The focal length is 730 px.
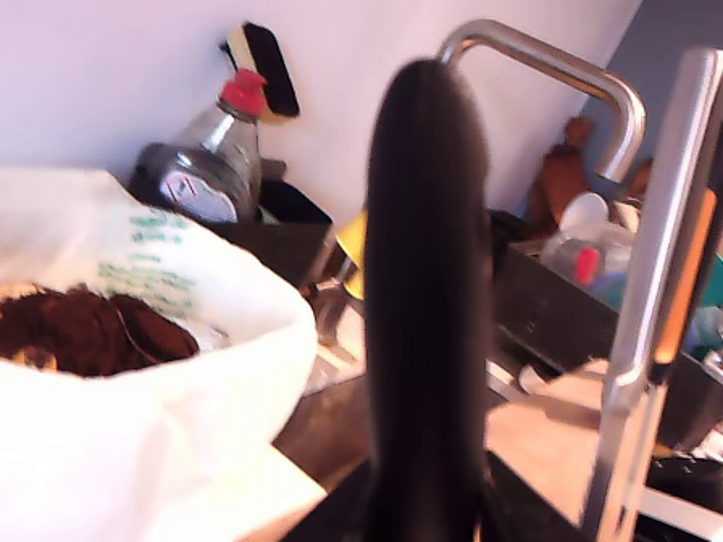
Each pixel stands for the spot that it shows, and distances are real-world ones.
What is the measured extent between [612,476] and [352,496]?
0.20m

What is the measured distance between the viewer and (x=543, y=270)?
0.96 m

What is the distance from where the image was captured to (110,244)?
1.657 ft

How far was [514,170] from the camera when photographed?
131.9 cm

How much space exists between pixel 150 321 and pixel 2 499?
14.3 cm

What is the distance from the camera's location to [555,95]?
1.32 meters

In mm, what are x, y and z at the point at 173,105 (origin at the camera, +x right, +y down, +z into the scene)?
(-146, -128, 594)

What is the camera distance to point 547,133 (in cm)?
137.1

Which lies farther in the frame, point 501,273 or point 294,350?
point 501,273

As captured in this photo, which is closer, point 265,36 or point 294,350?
point 294,350

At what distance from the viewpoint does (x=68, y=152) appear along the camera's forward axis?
1.770ft

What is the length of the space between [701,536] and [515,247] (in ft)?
2.01

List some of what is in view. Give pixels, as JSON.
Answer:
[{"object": "black handle", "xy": [426, 341]}]

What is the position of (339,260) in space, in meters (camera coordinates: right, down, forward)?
(-0.024, -0.011, 0.811)

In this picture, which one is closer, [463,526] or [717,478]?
[463,526]

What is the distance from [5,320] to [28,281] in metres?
0.08

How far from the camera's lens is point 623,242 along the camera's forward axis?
1.02 metres

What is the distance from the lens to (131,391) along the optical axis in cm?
32.3
